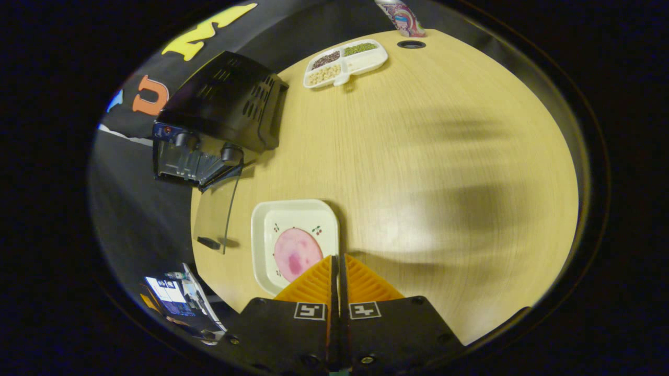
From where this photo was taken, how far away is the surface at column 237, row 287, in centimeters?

27.1 cm.

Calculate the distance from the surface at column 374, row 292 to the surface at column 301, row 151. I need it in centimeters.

20.5 cm.

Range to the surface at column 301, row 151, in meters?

0.223 m.

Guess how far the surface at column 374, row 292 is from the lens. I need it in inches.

3.3 in.

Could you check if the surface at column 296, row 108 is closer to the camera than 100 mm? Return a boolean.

False

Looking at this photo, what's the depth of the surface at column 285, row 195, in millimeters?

224 mm.

